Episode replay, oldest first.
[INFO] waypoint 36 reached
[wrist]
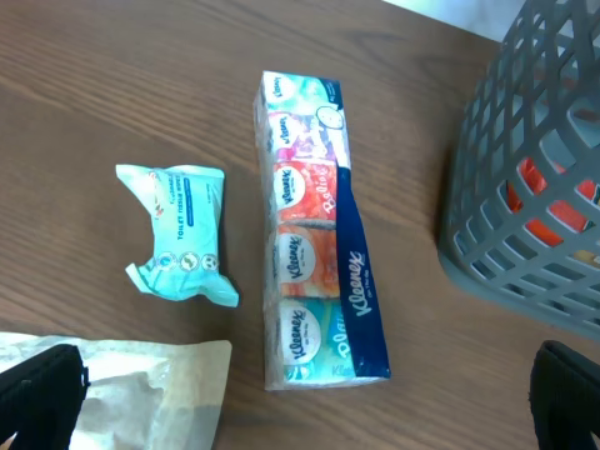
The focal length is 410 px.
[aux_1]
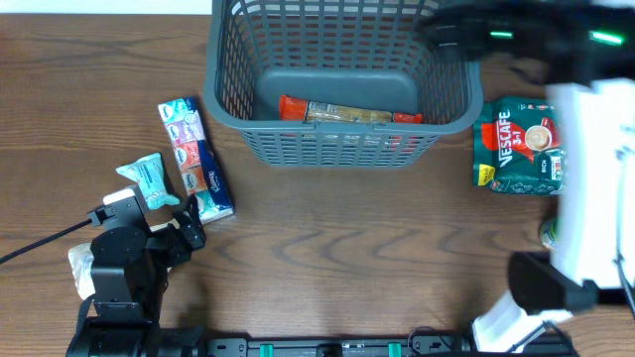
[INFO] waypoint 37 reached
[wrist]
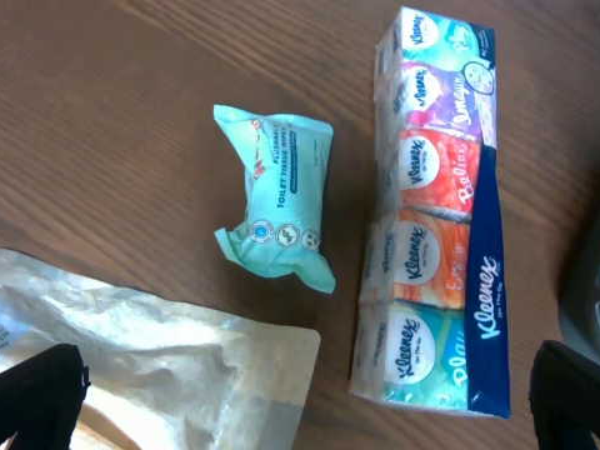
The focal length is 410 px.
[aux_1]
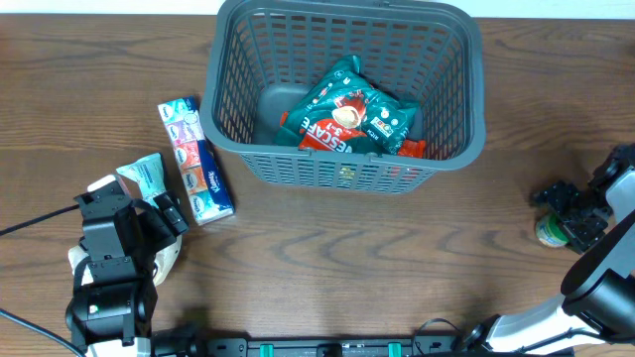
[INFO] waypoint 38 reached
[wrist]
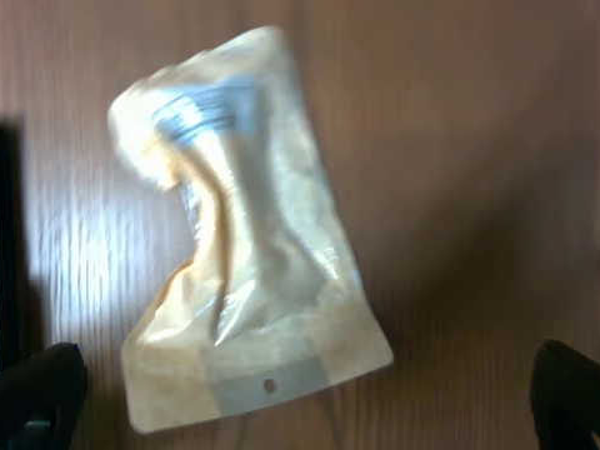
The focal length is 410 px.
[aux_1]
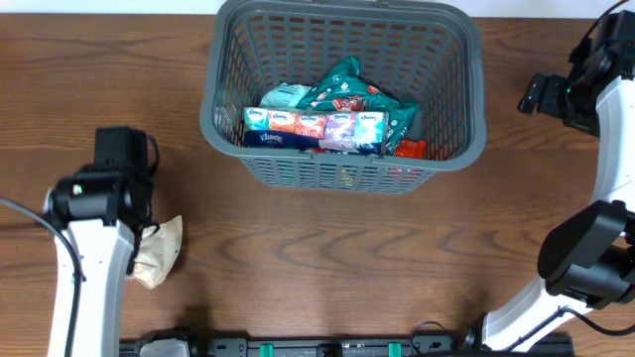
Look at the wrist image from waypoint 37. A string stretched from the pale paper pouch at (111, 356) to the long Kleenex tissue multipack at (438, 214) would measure 201 millimeters.
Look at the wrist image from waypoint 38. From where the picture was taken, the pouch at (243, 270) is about 220 millimeters away.
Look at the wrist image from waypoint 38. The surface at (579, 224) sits 285 millimeters from the camera.
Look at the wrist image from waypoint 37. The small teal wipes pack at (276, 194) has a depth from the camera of 240 millimeters.
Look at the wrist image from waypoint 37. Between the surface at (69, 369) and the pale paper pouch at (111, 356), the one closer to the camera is the surface at (69, 369).
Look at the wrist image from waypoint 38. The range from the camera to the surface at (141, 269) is 257 millimeters.
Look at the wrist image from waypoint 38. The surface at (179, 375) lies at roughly 203 millimeters from the camera.
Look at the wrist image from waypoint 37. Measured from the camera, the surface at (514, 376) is 275 millimeters away.
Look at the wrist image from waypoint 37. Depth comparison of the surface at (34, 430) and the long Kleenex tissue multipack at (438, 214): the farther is the long Kleenex tissue multipack at (438, 214).
